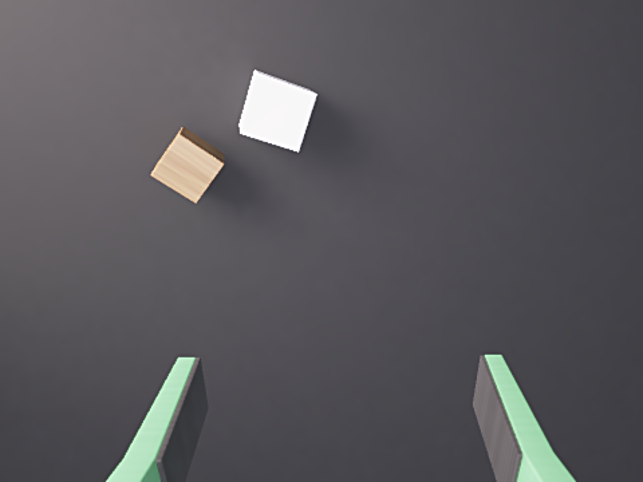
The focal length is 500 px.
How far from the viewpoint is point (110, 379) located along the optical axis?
415 millimetres

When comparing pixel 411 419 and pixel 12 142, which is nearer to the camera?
pixel 12 142

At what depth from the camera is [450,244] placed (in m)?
0.42

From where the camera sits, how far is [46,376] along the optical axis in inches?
15.93

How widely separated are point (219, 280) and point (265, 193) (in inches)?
3.12

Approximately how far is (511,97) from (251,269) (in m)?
0.25

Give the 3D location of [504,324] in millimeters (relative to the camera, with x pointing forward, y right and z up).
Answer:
(467, 174, -80)

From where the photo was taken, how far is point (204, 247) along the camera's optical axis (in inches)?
15.28

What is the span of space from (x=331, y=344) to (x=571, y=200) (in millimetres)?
248

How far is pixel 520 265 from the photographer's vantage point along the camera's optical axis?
446 mm

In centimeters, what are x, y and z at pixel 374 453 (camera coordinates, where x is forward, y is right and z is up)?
(49.6, 5.3, -21.1)

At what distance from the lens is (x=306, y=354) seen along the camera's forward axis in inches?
17.29

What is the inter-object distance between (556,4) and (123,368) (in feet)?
1.44

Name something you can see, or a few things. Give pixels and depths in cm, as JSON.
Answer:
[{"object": "cube", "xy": [189, 165], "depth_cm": 33.2}]

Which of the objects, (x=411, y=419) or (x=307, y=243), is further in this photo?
(x=411, y=419)

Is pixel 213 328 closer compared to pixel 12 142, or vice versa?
pixel 12 142

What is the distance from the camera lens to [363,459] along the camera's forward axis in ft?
1.63

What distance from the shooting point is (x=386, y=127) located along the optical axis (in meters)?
0.38
